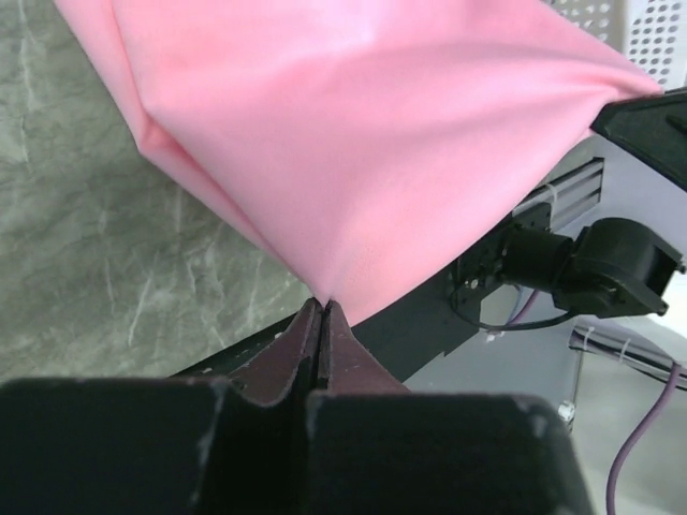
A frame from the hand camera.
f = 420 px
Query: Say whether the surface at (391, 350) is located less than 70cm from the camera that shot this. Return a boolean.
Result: true
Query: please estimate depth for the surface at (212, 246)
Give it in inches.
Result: Looks like 9.5in.
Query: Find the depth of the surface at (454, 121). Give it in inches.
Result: Somewhere near 7.4in.
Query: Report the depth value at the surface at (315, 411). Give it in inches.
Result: Somewhere near 1.3in.
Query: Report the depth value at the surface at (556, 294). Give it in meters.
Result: The depth is 0.402m.
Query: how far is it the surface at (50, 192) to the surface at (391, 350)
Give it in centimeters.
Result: Roughly 27.9cm in a straight line.
